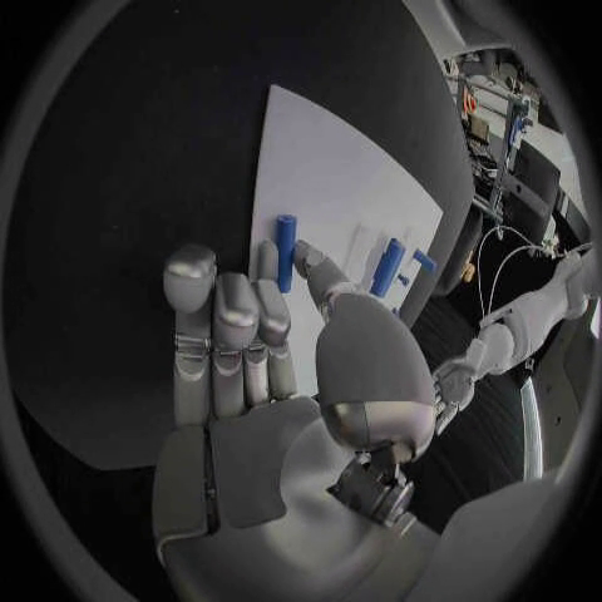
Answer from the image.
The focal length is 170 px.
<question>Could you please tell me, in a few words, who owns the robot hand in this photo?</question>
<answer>Sorry, the photo can't show that.</answer>
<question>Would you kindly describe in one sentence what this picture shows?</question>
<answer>A wide-angle view shows a grey robotic hand reaching over a white board on a dark surface with several blue objects on it, while another robotic arm and some equipment appear on the right.</answer>
<question>Need depth of the small blue cylinder @ (285, 251) from the camera. [centimetres]</question>
<answer>12.0 cm</answer>
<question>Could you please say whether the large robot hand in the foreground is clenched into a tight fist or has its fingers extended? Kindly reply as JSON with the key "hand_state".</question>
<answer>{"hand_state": "fingers extended"}</answer>
